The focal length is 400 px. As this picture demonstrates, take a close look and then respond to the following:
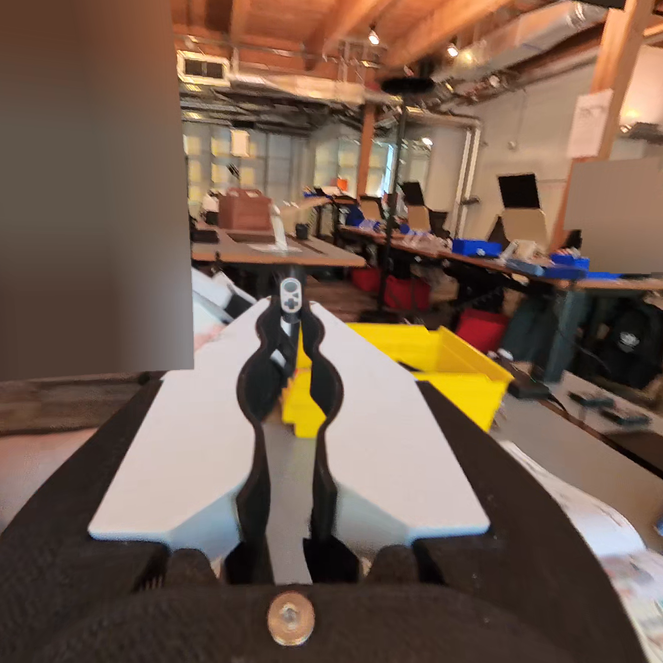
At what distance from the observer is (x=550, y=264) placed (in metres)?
2.302

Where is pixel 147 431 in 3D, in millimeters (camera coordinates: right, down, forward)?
(-38, 21, 79)

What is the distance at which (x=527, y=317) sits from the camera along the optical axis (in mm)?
2749

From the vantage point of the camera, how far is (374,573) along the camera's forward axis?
2.28 inches

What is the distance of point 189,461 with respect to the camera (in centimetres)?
7.3

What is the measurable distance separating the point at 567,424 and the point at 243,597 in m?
0.715

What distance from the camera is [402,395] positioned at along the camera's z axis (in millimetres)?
92

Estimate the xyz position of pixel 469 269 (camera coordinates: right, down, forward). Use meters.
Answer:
(1.004, -0.437, 3.108)

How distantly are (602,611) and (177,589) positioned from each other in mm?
57

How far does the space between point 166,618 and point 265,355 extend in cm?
6.2

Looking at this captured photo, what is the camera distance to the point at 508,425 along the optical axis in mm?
627

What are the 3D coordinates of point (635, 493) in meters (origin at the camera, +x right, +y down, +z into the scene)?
(0.351, 0.192, 0.501)

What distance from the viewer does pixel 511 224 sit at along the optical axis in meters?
2.767

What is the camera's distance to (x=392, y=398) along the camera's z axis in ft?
0.298

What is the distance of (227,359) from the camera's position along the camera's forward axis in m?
0.100

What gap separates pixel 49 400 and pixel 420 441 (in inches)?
90.66
